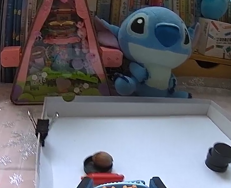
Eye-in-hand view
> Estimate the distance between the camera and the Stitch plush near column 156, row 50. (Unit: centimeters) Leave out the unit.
41.8
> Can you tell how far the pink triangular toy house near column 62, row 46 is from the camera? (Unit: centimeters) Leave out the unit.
40.2
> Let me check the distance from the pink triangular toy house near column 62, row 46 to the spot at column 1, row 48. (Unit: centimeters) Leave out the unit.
16.2
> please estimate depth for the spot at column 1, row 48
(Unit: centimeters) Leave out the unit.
45.9
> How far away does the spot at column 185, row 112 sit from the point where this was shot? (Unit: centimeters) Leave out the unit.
41.9
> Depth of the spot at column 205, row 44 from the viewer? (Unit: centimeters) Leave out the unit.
56.3
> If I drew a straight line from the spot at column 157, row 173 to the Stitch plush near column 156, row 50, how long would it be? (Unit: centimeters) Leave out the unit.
23.1
